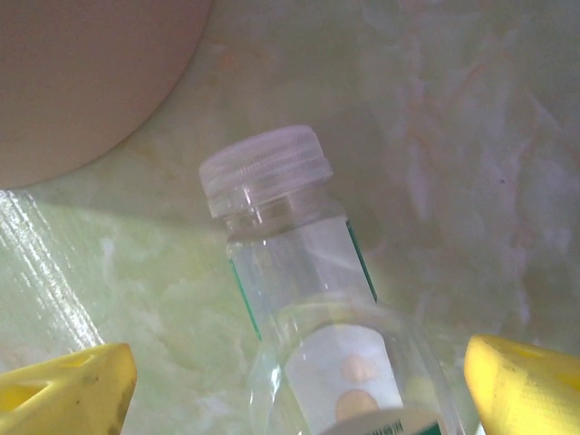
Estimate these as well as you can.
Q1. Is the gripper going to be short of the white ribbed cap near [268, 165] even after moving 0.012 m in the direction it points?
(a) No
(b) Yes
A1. b

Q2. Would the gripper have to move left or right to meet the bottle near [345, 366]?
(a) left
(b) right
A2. b

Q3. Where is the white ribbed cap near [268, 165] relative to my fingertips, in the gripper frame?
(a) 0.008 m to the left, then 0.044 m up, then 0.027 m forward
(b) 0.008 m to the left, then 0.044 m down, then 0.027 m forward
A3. a

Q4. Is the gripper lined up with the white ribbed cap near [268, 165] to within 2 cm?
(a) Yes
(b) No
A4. b

